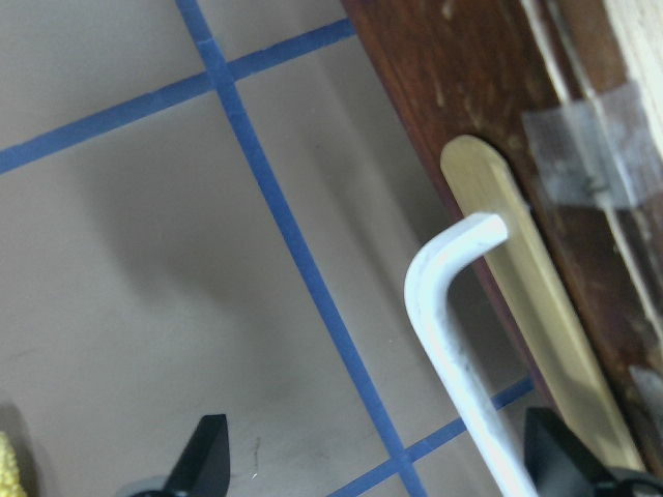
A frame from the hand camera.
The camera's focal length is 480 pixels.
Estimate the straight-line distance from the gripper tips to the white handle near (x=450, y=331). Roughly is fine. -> About 5 centimetres.
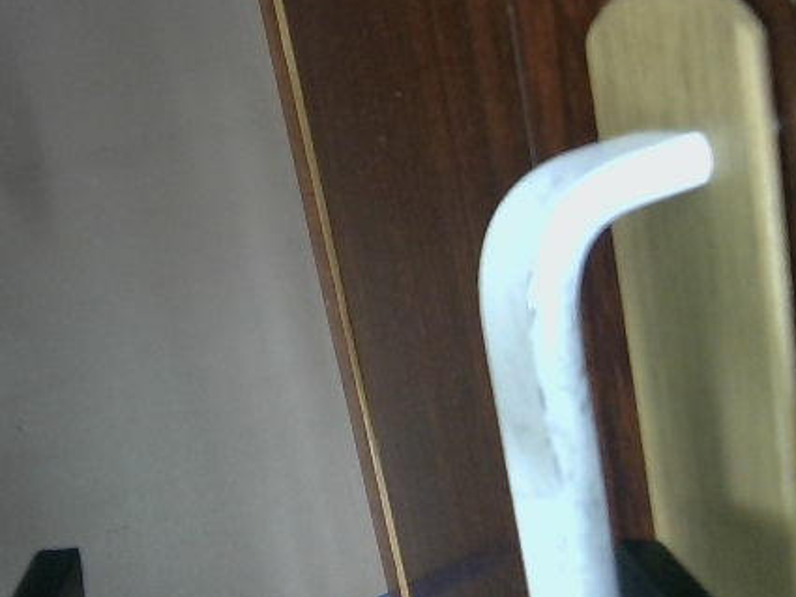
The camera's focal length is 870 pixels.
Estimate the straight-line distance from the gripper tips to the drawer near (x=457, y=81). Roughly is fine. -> About 10 centimetres.
